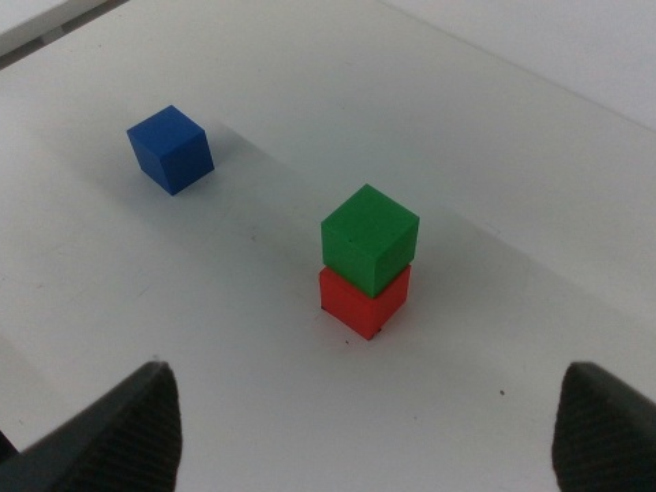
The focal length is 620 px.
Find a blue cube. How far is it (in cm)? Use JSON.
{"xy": [168, 141], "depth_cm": 54.2}
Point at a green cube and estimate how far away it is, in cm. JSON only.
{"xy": [369, 230], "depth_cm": 40.8}
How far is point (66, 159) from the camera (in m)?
0.60
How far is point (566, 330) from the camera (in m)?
0.48
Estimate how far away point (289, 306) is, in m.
0.50
